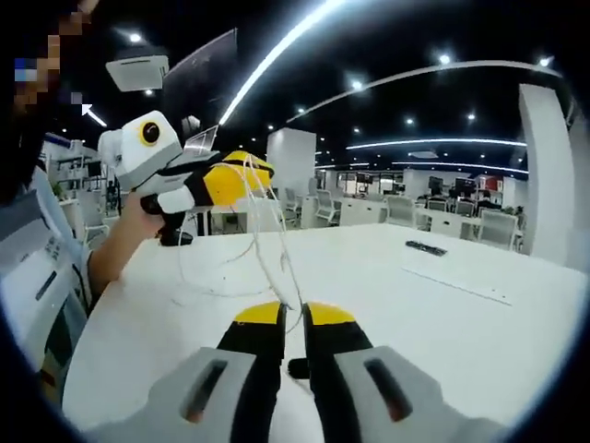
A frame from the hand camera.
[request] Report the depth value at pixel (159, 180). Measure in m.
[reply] 0.15 meters
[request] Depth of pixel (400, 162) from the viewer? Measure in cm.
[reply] 496 centimeters
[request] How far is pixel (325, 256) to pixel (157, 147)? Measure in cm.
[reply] 42 centimeters
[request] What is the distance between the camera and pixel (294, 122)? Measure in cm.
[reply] 467 centimeters
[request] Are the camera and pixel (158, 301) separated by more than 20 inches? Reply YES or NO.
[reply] NO
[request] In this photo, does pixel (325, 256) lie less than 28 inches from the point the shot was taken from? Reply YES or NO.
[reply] YES
